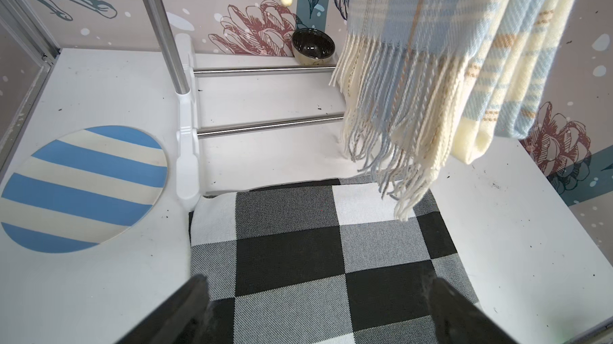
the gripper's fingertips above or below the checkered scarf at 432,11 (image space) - Below
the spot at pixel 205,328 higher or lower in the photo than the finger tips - Lower
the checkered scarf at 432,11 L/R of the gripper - Right
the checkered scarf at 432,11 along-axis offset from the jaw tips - 17.6 centimeters
